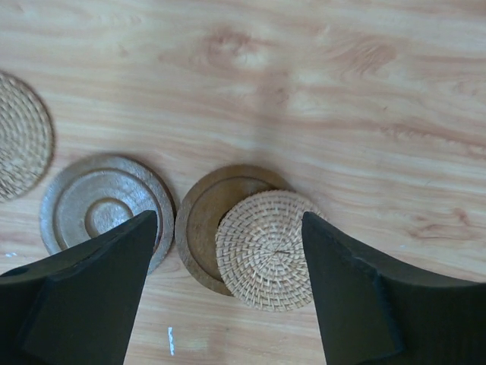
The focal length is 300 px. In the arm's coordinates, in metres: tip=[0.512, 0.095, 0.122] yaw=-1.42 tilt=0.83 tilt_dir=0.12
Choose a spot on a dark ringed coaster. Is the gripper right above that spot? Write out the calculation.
Dark ringed coaster: pixel (99, 209)
Spot straight below the gripper: (229, 200)
Gap right in the image ≈ -0.107 m
Gap up in the image ≈ -0.007 m
Image right, in the arm's axes = (cos(yaw), sin(yaw)) = (cos(-1.42), sin(-1.42)) = (0.150, -0.989)
Image up, in the arm's axes = (-sin(yaw), cos(yaw)) = (0.989, 0.150)
Move = gap right * image right + gap up * image up = -0.107 * (0.150, -0.989) + (-0.007) * (0.989, 0.150) = (-0.023, 0.105) m
New position = tip + move = (0.512, 0.095) + (-0.023, 0.105) = (0.489, 0.200) m
Length of the move = sqrt((-0.023)^2 + 0.105^2) = 0.107 m
Lined up (within 0.02 m)? 0.107 >= 0.02, so no
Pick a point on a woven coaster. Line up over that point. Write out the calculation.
Woven coaster: pixel (264, 249)
Spot straight below the gripper: (229, 200)
Gap right in the image ≈ 0.028 m
Gap up in the image ≈ -0.040 m
Image right, in the arm's axes = (cos(yaw), sin(yaw)) = (cos(-1.42), sin(-1.42)) = (0.150, -0.989)
Image up, in the arm's axes = (-sin(yaw), cos(yaw)) = (0.989, 0.150)
Move = gap right * image right + gap up * image up = 0.028 * (0.150, -0.989) + (-0.040) * (0.989, 0.150) = (-0.035, -0.034) m
New position = tip + move = (0.512, 0.095) + (-0.035, -0.034) = (0.477, 0.061) m
Length of the move = sqrt((-0.035)^2 + (-0.034)^2) = 0.049 m
Lined up before moving (within 0.02 m)? 0.049 >= 0.02, so no
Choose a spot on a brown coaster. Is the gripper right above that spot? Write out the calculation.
Brown coaster: pixel (199, 220)
Spot straight below the gripper: (229, 200)
Gap right in the image ≈ -0.025 m
Gap up in the image ≈ -0.016 m
Image right, in the arm's axes = (cos(yaw), sin(yaw)) = (cos(-1.42), sin(-1.42)) = (0.150, -0.989)
Image up, in the arm's axes = (-sin(yaw), cos(yaw)) = (0.989, 0.150)
Move = gap right * image right + gap up * image up = -0.025 * (0.150, -0.989) + (-0.016) * (0.989, 0.150) = (-0.020, 0.022) m
New position = tip + move = (0.512, 0.095) + (-0.020, 0.022) = (0.492, 0.117) m
Length of the move = sqrt((-0.020)^2 + 0.022^2) = 0.030 m
Lined up (within 0.02 m)? 0.030 >= 0.02, so no
